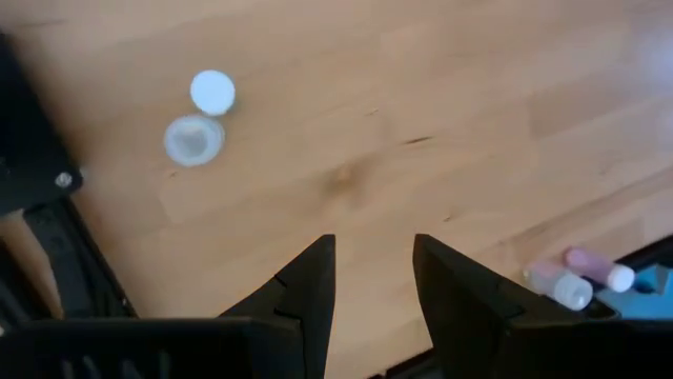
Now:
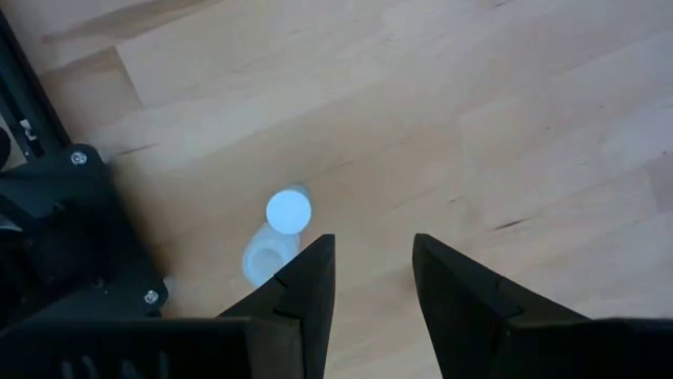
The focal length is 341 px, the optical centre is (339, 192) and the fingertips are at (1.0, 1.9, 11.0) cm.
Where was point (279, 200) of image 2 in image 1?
[203, 79]
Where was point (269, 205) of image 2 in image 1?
[193, 83]
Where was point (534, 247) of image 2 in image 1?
[437, 162]
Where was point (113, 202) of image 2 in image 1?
[20, 82]
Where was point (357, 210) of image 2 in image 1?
[281, 112]
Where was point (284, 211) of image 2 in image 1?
[208, 90]
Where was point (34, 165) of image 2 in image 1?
out of view
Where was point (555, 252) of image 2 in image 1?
[454, 167]
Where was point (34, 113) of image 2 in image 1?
out of view
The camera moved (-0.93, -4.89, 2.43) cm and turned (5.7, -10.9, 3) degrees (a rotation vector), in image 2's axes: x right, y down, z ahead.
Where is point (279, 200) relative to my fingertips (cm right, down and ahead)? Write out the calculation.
Match in image 1: (203, 79)
Lens distortion: small
Corrected for the turn = (203, 79) rotated by (-5.7, 10.9, -3) degrees = (272, 126)
Disparity in y = 126 − 200 = -74 px
Pixels from centre = 126 − 192 = -66 px
Depth = (focal length × move down − pixels from centre × move ahead) / disparity = (341 × (-4.89) − (-66) × 2.43) / (-74) = (-1667.49 − (-160.38)) / (-74) = -1507.11 / (-74) = 20.4 cm
Right of the camera = (x − centre x) × depth / focal length = (279 − 339) × 20.4 / 341 = -3.6 cm
Down from the camera = (y − centre y) × depth / focal length = (200 − 192) × 20.4 / 341 = 0.5 cm
Offset = (right, down, depth) − fingertips = (-3.6, 0.5, 20.4) − (1.0, 1.9, 11.0) = (-4.6, -1.4, 9.4) cm
Would the fingertips close on that exact spot? no
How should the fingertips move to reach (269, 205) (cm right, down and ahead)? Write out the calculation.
Match in image 1: (193, 83)
Lens distortion: small
Corrected for the turn = (193, 83) rotated by (-5.7, 10.9, -3) degrees = (263, 130)
Disparity in y = 130 − 205 = -75 px
Pixels from centre = 130 − 192 = -62 px
Depth = (focal length × move down − pixels from centre × move ahead) / disparity = (341 × (-4.89) − (-62) × 2.43) / (-75) = (-1667.49 − (-150.66)) / (-75) = -1516.83 / (-75) = 20.2 cm
Right of the camera = (x − centre x) × depth / focal length = (269 − 339) × 20.2 / 341 = -4.1 cm
Down from the camera = (y − centre y) × depth / focal length = (205 − 192) × 20.2 / 341 = 0.8 cm
Offset = (right, down, depth) − fingertips = (-4.1, 0.8, 20.2) − (1.0, 1.9, 11.0) = (-5.1, -1.1, 9.2) cm
Would the fingertips close on that exact spot? no
